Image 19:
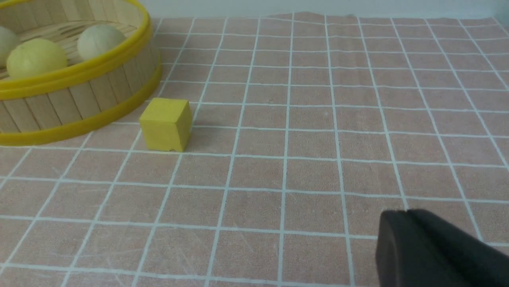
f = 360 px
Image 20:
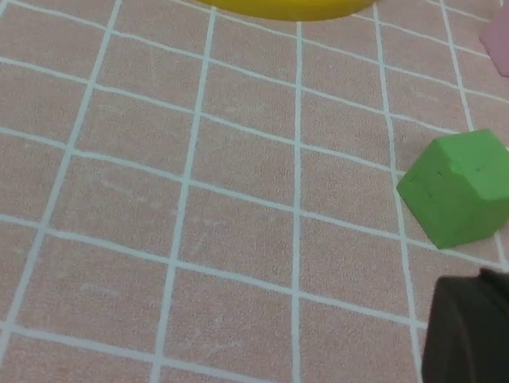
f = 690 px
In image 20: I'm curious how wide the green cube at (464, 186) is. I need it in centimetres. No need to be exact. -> The real width of the green cube at (464, 186) is roughly 5 cm.
